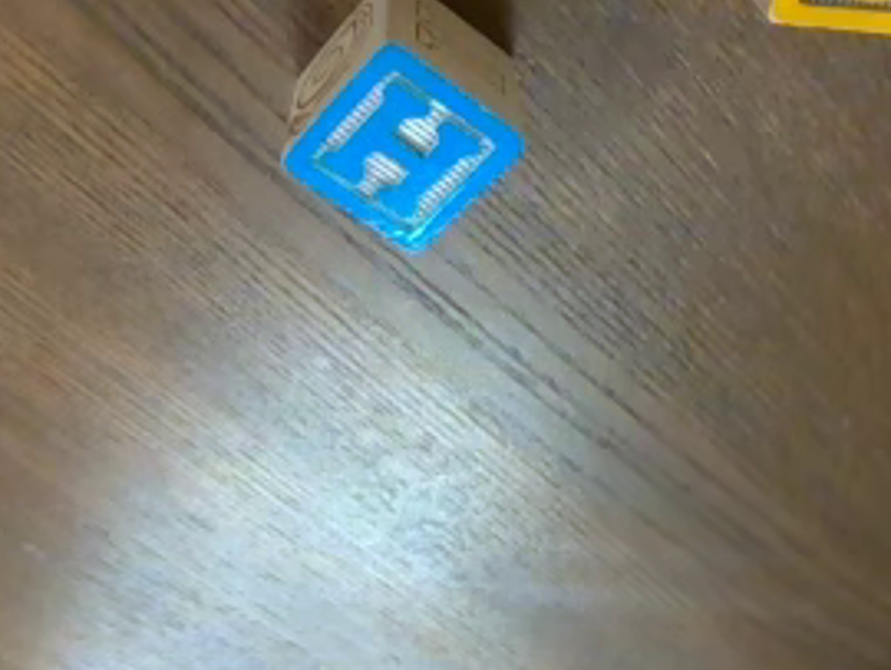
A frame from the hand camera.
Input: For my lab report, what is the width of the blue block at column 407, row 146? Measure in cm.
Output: 2.9 cm.
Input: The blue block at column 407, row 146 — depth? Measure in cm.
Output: 17.5 cm.
